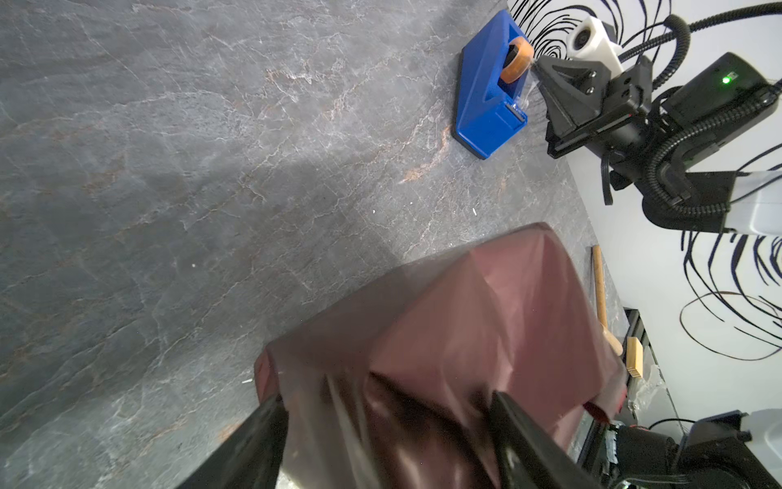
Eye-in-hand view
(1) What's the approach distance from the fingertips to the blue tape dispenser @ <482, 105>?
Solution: I'd say 27.8 centimetres.
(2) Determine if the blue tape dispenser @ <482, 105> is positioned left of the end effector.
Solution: no
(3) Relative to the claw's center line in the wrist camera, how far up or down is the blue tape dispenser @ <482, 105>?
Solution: Just 8.3 centimetres up.
